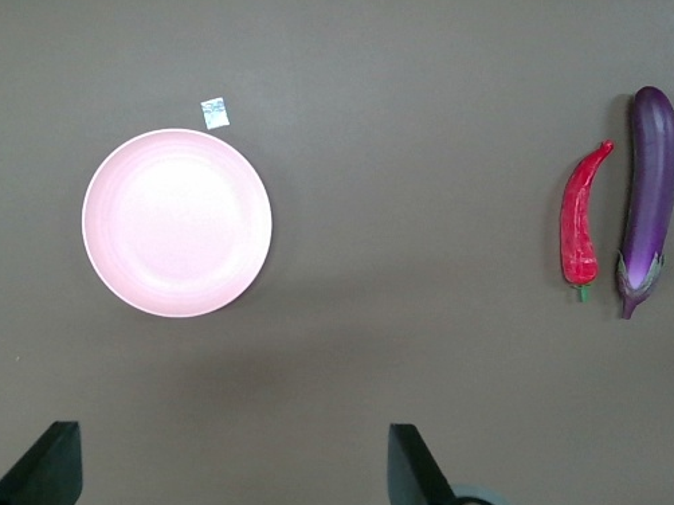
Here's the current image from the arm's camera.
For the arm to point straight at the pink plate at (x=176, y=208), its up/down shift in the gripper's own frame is 5.9 cm up.
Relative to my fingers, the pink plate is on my left.
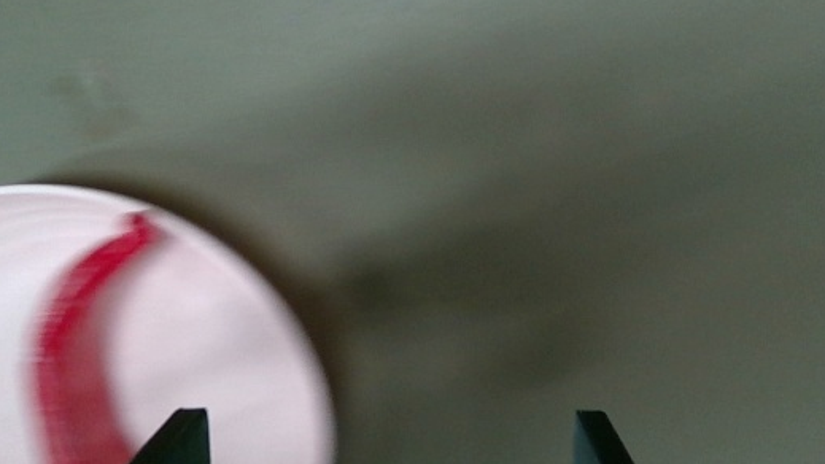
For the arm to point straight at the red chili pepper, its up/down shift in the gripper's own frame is 5.2 cm down.
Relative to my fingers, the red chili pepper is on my left.
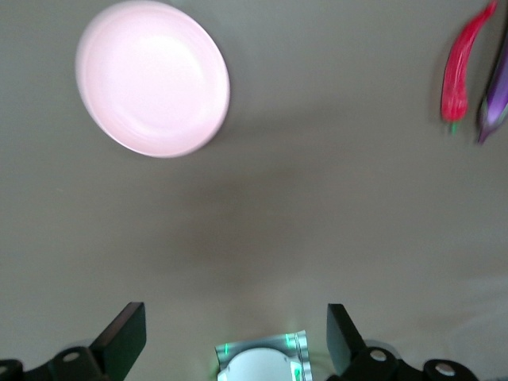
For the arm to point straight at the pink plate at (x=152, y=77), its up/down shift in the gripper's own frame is 20.0 cm up.
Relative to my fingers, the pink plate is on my left.
